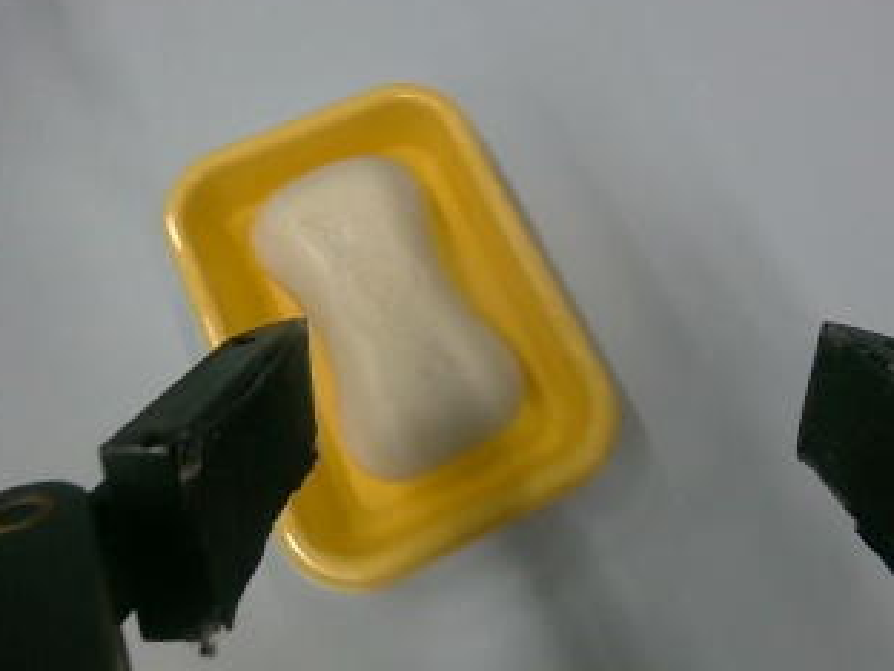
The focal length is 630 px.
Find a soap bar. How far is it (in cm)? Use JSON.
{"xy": [425, 377], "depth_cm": 15.9}
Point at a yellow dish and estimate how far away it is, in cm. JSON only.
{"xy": [362, 529], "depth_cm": 16.8}
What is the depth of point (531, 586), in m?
0.18
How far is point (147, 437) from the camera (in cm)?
6.3
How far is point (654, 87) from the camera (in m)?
0.24
